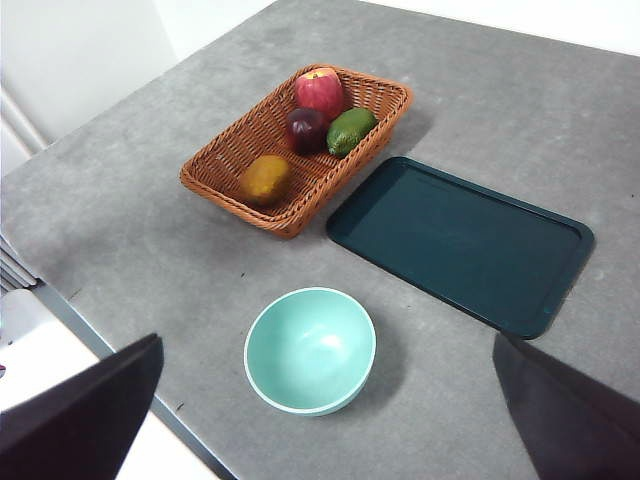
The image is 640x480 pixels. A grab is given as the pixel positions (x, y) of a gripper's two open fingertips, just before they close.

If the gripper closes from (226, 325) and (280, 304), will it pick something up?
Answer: No

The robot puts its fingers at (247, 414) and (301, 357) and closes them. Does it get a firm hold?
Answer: Yes

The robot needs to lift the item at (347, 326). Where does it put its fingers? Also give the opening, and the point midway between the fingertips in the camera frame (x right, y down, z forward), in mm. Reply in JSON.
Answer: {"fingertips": [[244, 389], [303, 363]], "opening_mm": 59, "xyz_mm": [-50, 128, 418]}

